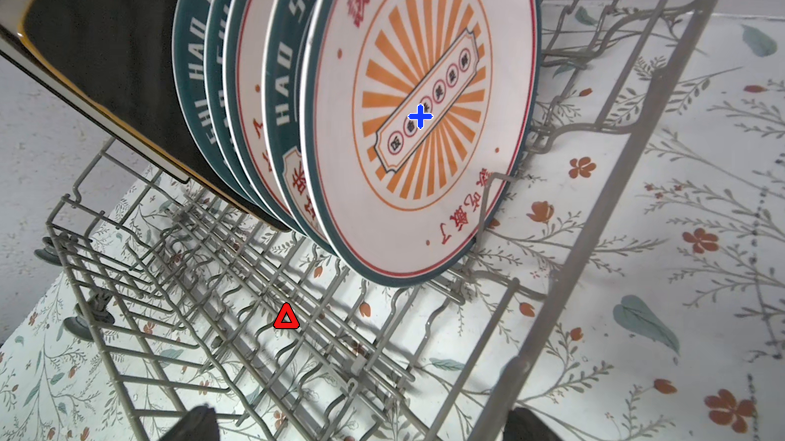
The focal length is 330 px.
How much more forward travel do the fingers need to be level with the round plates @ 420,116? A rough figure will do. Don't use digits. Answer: five inches
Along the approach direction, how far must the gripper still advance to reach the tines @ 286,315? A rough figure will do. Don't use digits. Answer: six inches
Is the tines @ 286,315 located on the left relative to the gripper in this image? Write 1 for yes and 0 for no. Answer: 1
